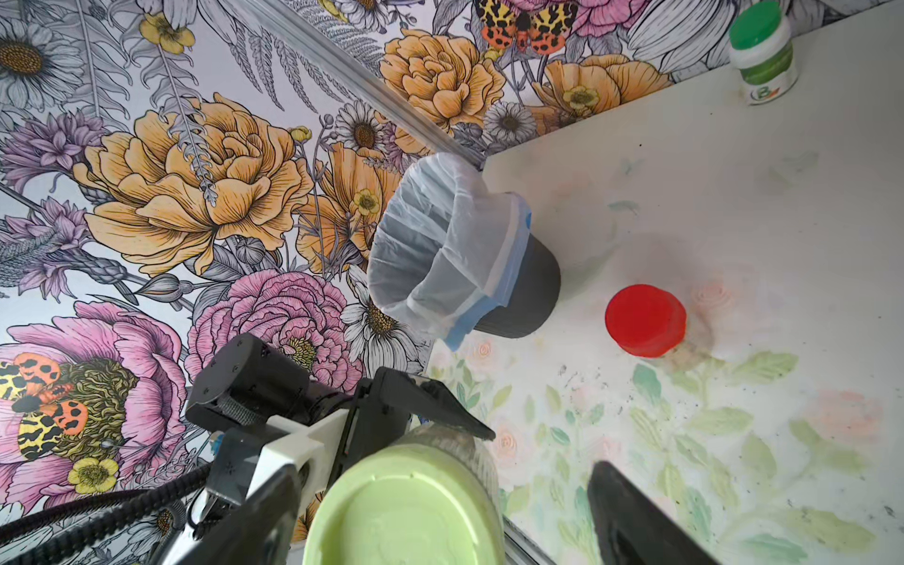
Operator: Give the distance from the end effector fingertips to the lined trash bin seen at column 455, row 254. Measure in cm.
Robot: 29.6 cm.
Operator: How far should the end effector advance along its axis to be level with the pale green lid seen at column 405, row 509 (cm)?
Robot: 2.0 cm.
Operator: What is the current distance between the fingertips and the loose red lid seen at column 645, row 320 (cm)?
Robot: 30.7 cm.
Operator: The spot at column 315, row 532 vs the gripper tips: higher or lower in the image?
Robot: Lower.
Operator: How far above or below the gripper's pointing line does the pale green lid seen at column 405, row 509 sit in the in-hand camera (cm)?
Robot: Down: 4.8 cm.
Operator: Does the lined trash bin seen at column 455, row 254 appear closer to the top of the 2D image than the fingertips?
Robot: Yes.
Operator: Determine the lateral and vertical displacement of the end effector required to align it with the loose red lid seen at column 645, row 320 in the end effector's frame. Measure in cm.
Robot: Right: 20.3 cm, down: 7.7 cm.
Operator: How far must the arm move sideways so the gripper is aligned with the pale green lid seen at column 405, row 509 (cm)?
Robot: Left: 1.7 cm.
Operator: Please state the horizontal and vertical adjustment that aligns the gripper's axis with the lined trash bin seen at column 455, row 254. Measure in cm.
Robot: Right: 1.0 cm, down: 3.9 cm.
